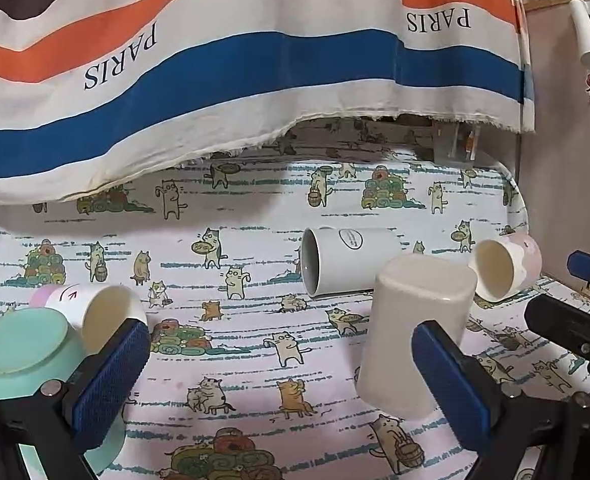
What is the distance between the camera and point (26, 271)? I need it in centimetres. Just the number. 31.3
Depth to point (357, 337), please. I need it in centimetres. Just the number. 29.1
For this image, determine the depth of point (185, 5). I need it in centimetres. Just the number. 23.1
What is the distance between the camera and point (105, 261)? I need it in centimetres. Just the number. 35.0
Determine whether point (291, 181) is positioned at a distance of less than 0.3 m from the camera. no
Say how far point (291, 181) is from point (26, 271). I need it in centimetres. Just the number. 40.1
